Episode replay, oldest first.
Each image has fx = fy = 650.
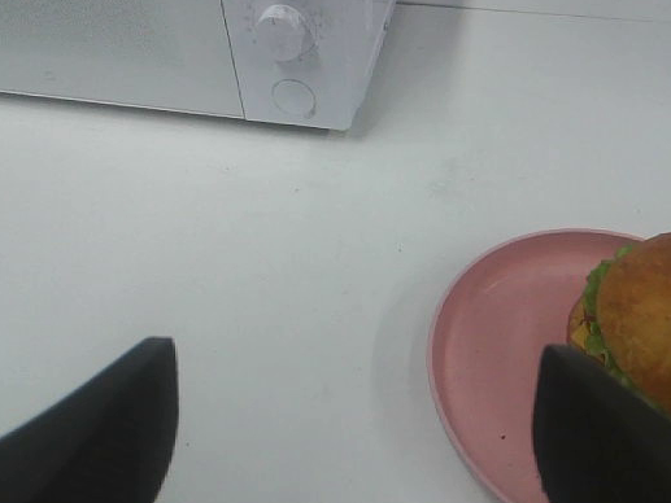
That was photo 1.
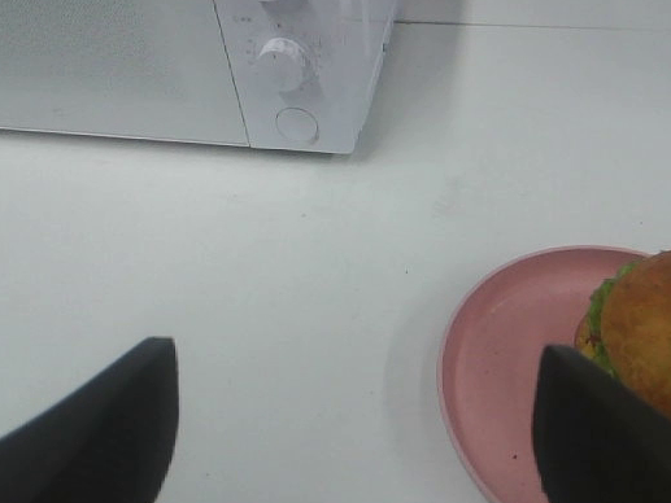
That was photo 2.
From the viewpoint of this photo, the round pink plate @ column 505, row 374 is 41.0 centimeters away.
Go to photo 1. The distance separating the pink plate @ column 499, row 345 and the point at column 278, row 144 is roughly 25.7 centimeters.
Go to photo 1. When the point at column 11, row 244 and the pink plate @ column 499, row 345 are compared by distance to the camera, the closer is the pink plate @ column 499, row 345.
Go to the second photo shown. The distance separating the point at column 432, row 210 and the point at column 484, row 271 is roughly 7.2 centimeters.
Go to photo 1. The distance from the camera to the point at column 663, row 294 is 31.8 centimeters.
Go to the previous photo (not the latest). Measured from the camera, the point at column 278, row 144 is 55.0 centimeters away.
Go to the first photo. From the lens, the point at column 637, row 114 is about 54.3 centimeters away.
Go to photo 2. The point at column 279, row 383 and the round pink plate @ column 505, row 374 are 14.5 centimeters apart.
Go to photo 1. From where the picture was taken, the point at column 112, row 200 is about 52.0 centimeters away.
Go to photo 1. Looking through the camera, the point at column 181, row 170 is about 53.7 centimeters away.
